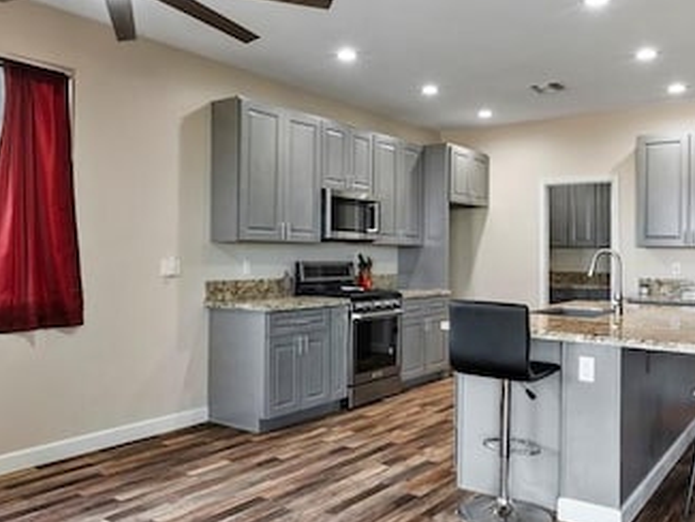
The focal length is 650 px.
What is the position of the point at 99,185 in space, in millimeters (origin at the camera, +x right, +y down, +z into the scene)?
(-1643, -502, 4402)

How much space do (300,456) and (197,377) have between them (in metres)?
1.24

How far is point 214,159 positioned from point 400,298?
83.0 inches

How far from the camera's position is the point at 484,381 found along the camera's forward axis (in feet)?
11.4

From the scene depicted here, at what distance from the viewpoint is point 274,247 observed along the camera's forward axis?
18.6 feet

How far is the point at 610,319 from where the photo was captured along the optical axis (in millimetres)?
3593

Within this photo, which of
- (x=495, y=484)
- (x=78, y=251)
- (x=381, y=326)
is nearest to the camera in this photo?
(x=495, y=484)

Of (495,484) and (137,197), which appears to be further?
(137,197)

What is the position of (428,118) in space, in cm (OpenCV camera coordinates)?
(91, -157, 719)

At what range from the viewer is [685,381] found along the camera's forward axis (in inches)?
165

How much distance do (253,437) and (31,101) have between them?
2.62 metres

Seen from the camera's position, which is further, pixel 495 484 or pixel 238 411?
pixel 238 411

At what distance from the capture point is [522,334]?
2911 millimetres

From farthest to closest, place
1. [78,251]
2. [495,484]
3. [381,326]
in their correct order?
[381,326]
[78,251]
[495,484]

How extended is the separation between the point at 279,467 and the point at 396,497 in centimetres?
85

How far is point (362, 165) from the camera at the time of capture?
20.1 feet

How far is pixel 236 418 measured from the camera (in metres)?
4.87

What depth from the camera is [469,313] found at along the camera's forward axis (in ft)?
10.1

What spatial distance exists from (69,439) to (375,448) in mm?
1976

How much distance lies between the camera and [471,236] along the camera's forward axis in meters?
7.70

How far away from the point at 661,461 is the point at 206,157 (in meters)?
3.79

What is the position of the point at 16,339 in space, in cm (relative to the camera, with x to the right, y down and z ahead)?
(-198, 47, 397)
